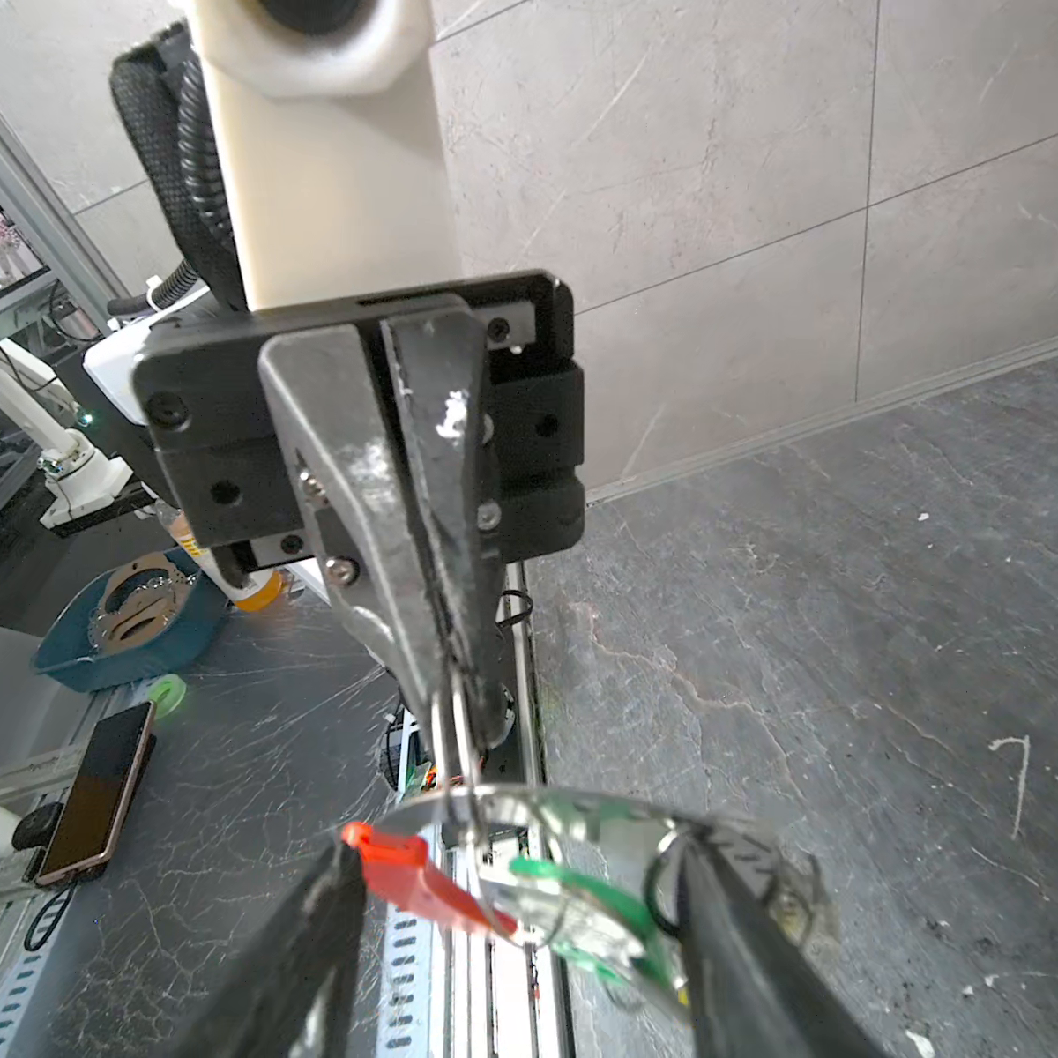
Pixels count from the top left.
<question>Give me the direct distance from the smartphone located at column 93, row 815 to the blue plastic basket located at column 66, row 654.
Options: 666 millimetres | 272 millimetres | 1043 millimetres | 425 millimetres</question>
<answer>272 millimetres</answer>
